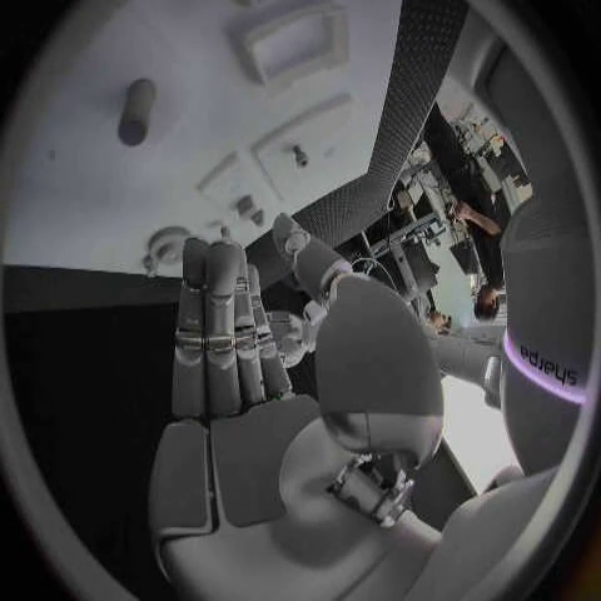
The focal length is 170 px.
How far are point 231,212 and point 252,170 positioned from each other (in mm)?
62

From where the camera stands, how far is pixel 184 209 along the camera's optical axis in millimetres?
157

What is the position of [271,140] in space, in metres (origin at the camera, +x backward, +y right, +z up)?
(-0.137, -0.024, 0.126)

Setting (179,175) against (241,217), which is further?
(241,217)

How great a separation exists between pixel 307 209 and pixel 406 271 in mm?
1083

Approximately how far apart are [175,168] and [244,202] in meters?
0.091

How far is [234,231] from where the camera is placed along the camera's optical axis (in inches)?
9.82

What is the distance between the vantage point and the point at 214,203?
176 mm

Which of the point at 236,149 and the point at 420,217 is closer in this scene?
the point at 236,149

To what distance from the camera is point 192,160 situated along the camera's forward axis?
11.4cm

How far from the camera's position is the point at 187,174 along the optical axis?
123 millimetres

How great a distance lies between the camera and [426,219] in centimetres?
99.2

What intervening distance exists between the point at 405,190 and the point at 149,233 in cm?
153.9

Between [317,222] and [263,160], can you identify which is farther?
[317,222]

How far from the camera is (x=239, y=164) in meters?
0.147

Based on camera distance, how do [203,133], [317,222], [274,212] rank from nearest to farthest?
[203,133]
[274,212]
[317,222]

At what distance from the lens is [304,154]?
150mm

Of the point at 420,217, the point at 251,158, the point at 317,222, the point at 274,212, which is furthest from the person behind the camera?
the point at 420,217

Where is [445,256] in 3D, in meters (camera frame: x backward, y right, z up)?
(-2.327, 2.765, 0.636)

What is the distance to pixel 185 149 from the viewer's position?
0.333 ft

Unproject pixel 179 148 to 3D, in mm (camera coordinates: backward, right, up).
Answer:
(-97, -96, 100)

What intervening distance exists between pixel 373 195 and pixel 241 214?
355 millimetres

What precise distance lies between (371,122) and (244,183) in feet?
0.560
